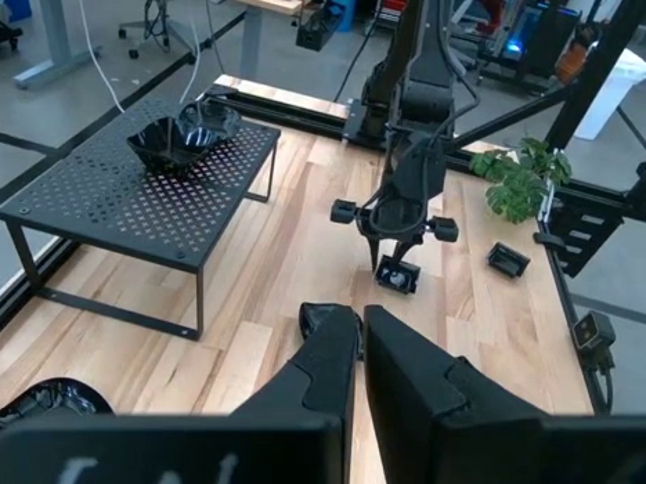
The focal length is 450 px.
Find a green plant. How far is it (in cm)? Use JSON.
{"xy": [520, 176], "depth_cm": 81.1}
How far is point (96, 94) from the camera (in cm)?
255.8
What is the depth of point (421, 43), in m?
0.55
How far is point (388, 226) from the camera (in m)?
0.57
